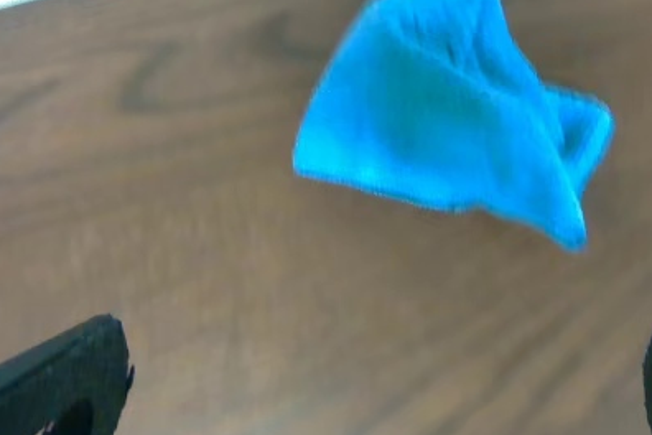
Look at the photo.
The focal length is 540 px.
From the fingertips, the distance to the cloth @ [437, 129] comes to 190 mm.
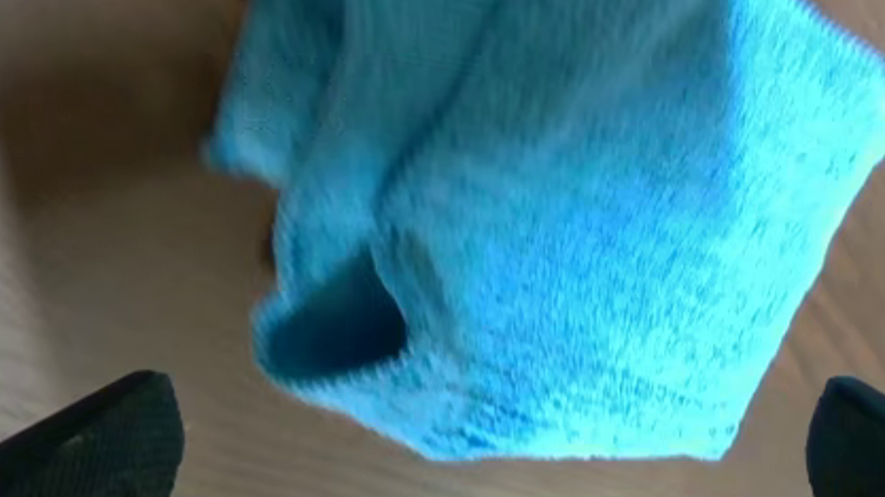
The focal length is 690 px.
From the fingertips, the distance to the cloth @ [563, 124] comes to 58 mm.
